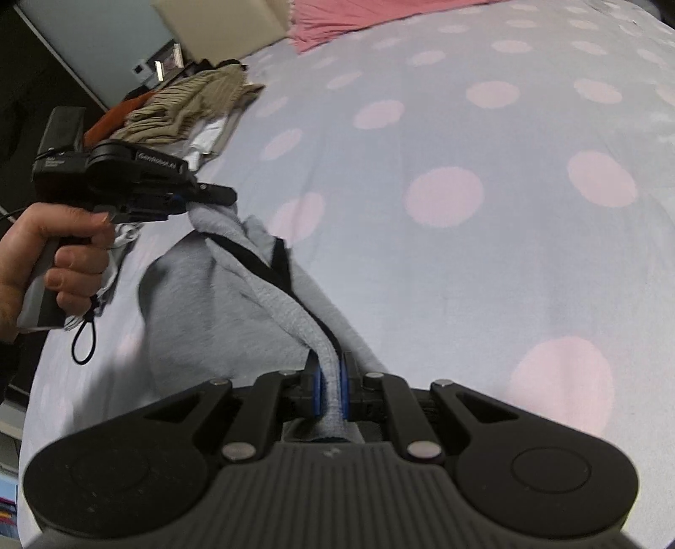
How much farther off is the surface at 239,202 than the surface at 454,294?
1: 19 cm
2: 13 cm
1
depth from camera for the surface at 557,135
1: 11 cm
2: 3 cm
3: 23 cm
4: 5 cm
3
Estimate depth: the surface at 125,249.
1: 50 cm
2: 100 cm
1
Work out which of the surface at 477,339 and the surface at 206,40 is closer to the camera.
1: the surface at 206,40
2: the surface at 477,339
2
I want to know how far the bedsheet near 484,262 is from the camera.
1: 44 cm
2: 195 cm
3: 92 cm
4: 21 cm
4
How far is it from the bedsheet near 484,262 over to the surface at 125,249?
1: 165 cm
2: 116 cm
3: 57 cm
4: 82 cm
3
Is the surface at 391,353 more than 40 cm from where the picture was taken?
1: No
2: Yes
1
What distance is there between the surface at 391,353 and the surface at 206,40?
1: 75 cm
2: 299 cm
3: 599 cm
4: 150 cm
4
